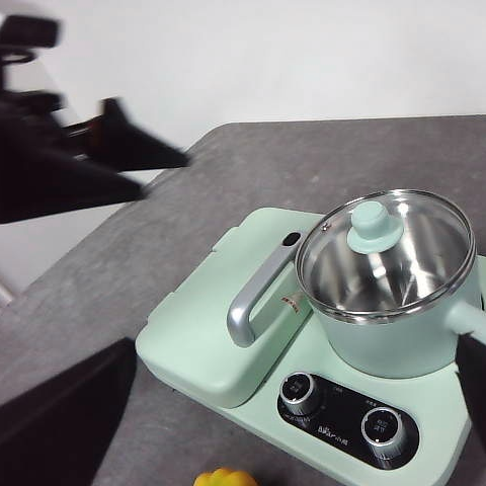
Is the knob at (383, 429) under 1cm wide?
no
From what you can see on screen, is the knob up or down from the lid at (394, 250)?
down
